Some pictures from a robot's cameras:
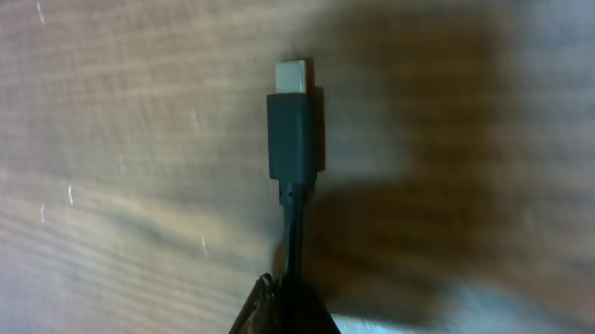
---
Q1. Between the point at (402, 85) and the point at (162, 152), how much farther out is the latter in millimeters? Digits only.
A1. 27

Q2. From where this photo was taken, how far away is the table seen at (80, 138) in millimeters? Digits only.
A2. 110

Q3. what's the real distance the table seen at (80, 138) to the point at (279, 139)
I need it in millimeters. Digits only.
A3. 71

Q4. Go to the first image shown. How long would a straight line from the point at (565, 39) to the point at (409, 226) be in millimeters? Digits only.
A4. 47

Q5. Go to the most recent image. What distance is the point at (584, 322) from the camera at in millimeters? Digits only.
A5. 75

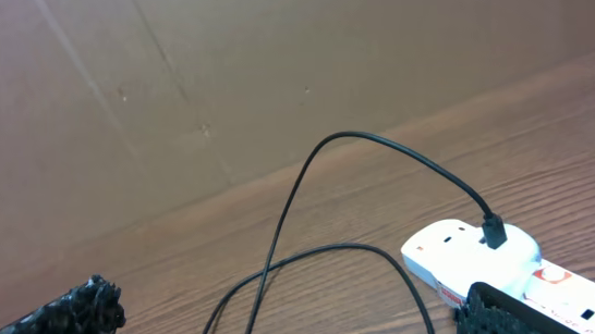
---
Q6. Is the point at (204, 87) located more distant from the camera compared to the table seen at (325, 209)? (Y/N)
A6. Y

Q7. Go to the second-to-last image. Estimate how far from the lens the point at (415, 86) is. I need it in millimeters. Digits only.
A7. 74

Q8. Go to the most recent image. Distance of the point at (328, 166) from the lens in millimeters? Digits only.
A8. 576

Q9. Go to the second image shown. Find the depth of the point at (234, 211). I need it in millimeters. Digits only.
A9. 570

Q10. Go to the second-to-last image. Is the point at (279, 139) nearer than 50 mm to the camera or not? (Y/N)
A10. N

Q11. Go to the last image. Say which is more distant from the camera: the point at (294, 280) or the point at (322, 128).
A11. point at (322, 128)

